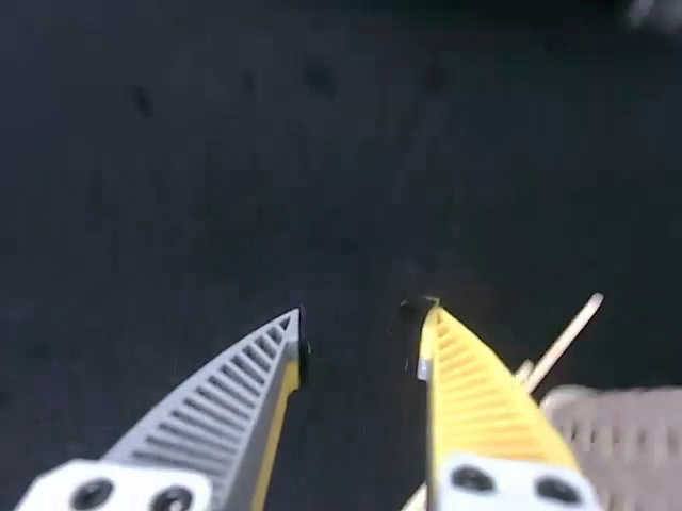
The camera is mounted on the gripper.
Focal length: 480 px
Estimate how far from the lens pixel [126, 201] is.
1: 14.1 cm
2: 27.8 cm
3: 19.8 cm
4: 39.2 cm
2
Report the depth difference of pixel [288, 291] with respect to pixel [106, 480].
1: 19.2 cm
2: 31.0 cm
1
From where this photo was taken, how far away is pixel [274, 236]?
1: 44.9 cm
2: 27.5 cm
2
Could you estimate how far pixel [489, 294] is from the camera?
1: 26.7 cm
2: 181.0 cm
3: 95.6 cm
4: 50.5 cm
1
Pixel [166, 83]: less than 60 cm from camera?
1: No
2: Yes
2
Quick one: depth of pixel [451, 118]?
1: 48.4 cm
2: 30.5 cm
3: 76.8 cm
2
